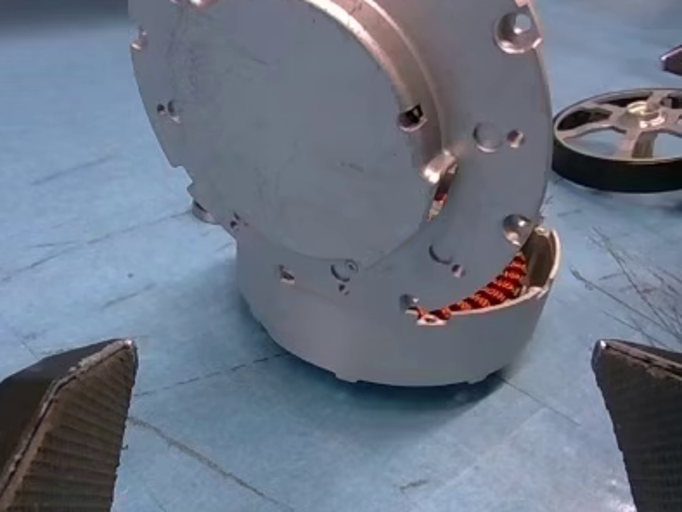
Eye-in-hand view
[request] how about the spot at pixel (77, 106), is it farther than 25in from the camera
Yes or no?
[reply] no
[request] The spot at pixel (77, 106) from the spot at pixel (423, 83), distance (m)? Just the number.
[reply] 0.267
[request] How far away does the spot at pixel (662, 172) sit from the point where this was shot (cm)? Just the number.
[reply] 30.2
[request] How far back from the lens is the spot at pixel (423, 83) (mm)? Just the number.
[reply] 116
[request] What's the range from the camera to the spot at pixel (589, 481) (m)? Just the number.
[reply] 0.169
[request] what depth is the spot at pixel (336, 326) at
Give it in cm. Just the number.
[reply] 17.1
